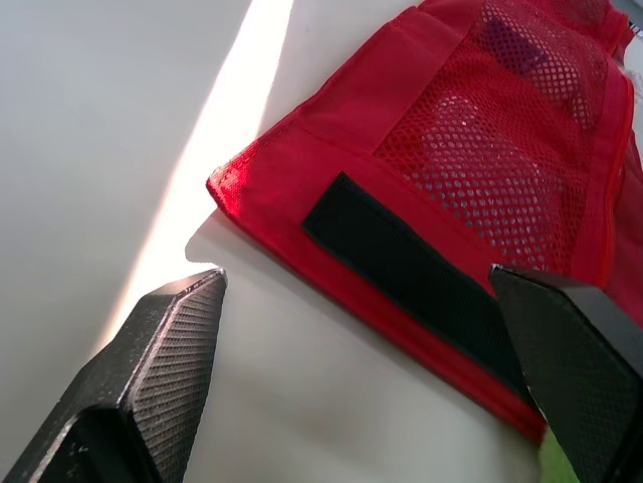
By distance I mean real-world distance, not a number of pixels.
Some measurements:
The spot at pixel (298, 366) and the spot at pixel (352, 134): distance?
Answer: 7.8 centimetres
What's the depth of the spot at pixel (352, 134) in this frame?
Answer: 13.5 centimetres
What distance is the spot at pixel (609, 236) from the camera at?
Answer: 16.4 centimetres
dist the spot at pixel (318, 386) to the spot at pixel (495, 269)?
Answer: 5.3 centimetres
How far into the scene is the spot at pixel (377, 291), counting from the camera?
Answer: 11.3 centimetres
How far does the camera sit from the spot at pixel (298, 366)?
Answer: 10.0 centimetres
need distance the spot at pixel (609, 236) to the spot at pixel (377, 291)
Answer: 11.8 centimetres
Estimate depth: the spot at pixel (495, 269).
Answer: 9.7 centimetres
